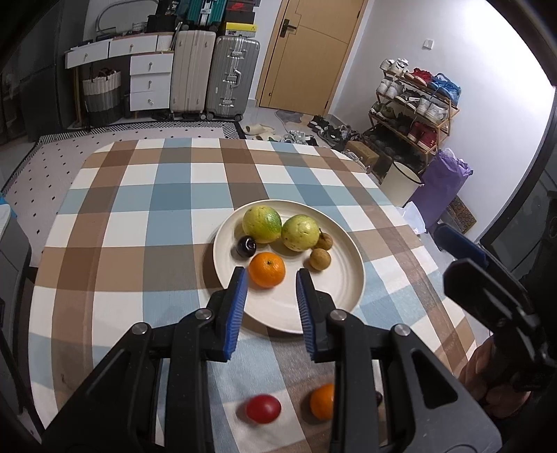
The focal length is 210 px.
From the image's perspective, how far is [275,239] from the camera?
0.279m

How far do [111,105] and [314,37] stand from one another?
2.232 meters

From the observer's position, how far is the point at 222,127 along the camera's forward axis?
164.3cm

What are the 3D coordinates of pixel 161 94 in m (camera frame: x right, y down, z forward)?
(-0.946, -1.048, 1.425)

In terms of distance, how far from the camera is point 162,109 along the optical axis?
5.117 feet

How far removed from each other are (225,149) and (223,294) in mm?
428

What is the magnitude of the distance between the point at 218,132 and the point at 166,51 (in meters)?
0.868

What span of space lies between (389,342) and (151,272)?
25.2cm

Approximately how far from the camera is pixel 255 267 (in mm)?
235

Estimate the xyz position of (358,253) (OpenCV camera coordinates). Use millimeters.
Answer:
(124, 51, 292)

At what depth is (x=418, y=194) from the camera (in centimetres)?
125.3

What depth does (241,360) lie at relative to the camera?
0.604ft

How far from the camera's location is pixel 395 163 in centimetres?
127.9

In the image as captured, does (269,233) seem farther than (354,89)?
No

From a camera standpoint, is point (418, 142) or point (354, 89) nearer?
point (418, 142)

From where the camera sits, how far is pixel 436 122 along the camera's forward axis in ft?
3.486

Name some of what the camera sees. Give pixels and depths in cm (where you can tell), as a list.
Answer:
- plated orange (266,275): 23.2 cm
- red fruit (263,408)
- cream plate (337,298)
- checked tablecloth (139,226): 26.7 cm
- dark plum (246,245): 26.0 cm

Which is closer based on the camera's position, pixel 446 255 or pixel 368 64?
pixel 446 255
